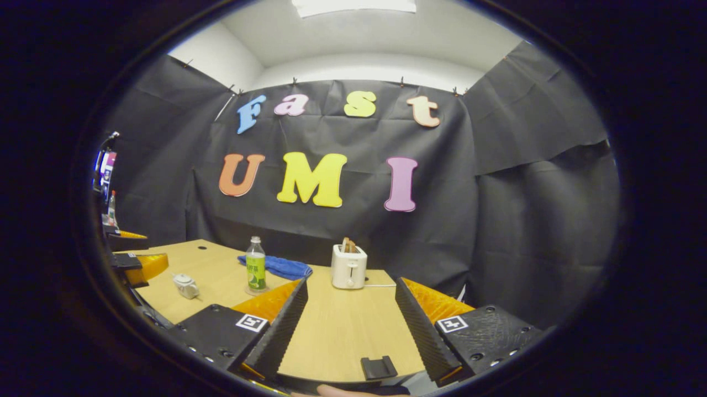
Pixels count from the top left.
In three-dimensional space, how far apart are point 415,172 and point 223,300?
approx 103.5cm

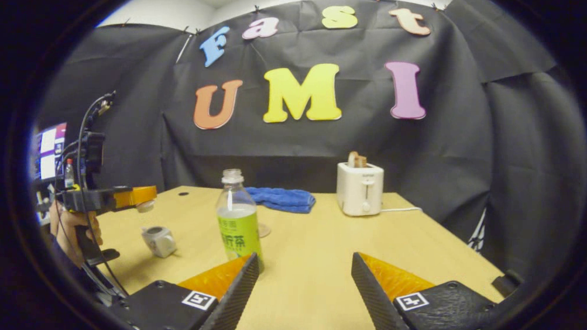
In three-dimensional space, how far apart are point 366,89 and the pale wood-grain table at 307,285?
approx 82.1cm

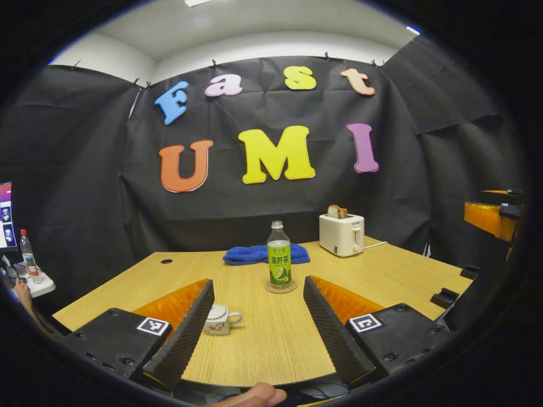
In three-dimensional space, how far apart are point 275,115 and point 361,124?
approx 44.1cm

